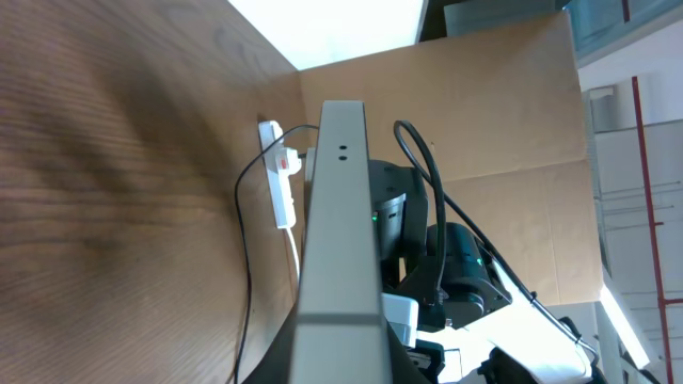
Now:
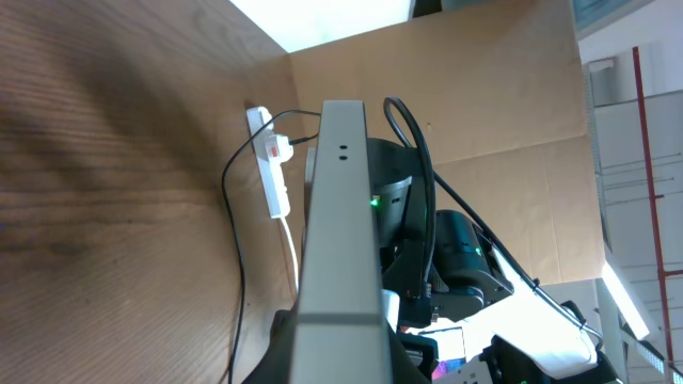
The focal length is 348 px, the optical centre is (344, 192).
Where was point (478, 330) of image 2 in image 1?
[477, 339]
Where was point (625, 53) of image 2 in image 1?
[625, 82]
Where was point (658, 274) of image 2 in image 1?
[659, 302]
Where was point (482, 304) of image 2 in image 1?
[482, 312]
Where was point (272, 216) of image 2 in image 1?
[279, 226]
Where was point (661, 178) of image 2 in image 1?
[660, 206]
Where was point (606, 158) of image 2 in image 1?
[606, 183]
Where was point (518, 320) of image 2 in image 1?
[516, 330]
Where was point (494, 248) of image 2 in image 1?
[494, 260]
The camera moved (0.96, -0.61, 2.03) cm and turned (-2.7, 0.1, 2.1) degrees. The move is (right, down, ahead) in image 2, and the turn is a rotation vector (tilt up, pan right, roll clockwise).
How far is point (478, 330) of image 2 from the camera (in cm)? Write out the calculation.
In image 1: (477, 339)
Lens distortion: small
Without the rotation = (477, 339) rotated by (2.7, -0.1, -2.1) degrees = (479, 315)
Parallax in y = 315 - 330 = -15 px
Pixels from centre = 315 - 192 = 123 px
Depth = (focal length × move down - pixels from centre × move ahead) / parallax = (348 × (-0.61) - 123 × 2.03) / (-15) = (-212.28 - 249.69) / (-15) = -461.97 / (-15) = 30.8 cm
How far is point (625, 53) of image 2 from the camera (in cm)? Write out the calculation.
In image 1: (625, 82)
Lens distortion: small
Without the rotation = (625, 82) rotated by (2.7, -0.1, -2.1) degrees = (624, 53)
Parallax in x = 624 - 625 = -1 px, too small to triangulate
Depth by eye ≈ 274.6 cm
